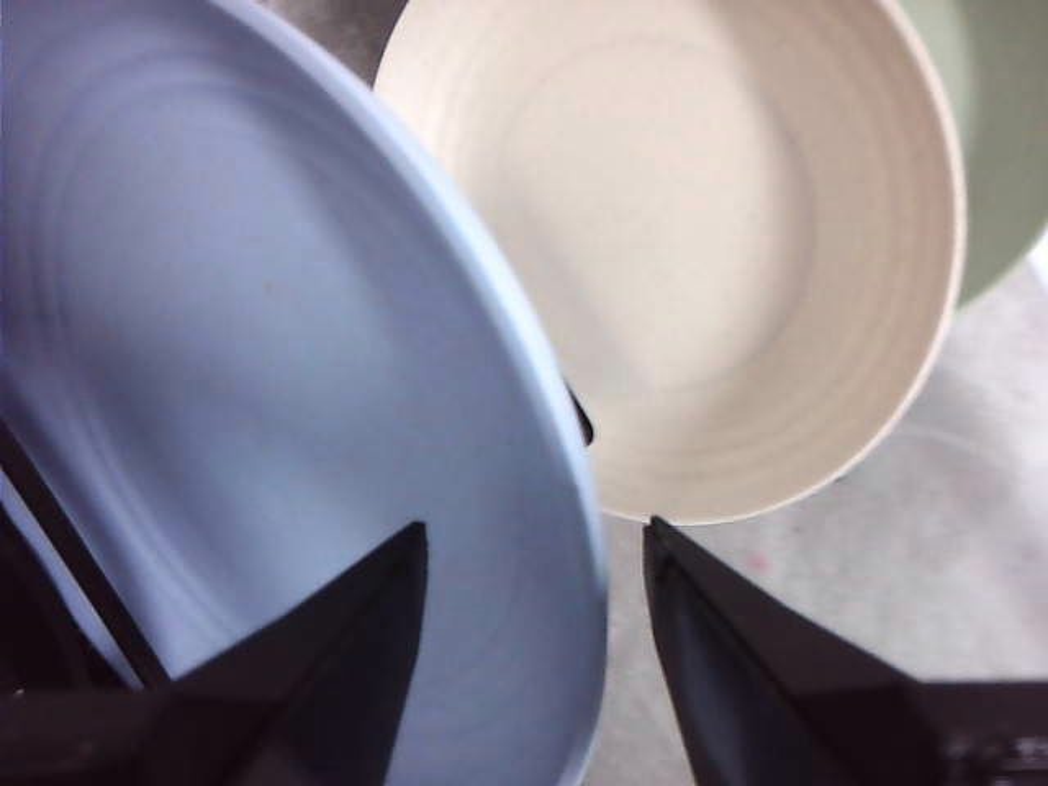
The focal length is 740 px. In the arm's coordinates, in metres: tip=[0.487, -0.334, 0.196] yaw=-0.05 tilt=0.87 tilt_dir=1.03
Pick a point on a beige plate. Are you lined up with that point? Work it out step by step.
Beige plate: pixel (714, 184)
Where the gripper would land, going straight down: (458, 596)
Error right in the picture ≈ 0.082 m
Error up in the picture ≈ 0.129 m
Picture right, in the arm's axes = (cos(yaw), sin(yaw)) = (cos(-0.05), sin(-0.05)) = (0.999, -0.050)
Picture up, in the arm's axes = (-sin(yaw), cos(yaw)) = (0.050, 0.999)
Move = error right × picture right + error up × picture up = 0.082 × (0.999, -0.050) + 0.129 × (0.050, 0.999) = (0.088, 0.125) m
New position = tip + move = (0.487, -0.334) + (0.088, 0.125) = (0.575, -0.209) m
Length of the move = √(0.088² + 0.125²) = 0.153 m
Lined up (within 0.02 m)? 0.153 ≥ 0.02, so no
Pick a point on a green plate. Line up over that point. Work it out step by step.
Green plate: pixel (1006, 130)
Where the gripper would land, going straight down: (458, 596)
Error right in the picture ≈ 0.228 m
Error up in the picture ≈ 0.195 m
Picture right, in the arm's axes = (cos(yaw), sin(yaw)) = (cos(-0.05), sin(-0.05)) = (0.999, -0.050)
Picture up, in the arm's axes = (-sin(yaw), cos(yaw)) = (0.050, 0.999)
Move = error right × picture right + error up × picture up = 0.228 × (0.999, -0.050) + 0.195 × (0.050, 0.999) = (0.238, 0.183) m
New position = tip + move = (0.487, -0.334) + (0.238, 0.183) = (0.725, -0.151) m
Length of the move = √(0.238² + 0.183²) = 0.300 m
Lined up to begin with (within 0.02 m)? 0.300 ≥ 0.02, so no
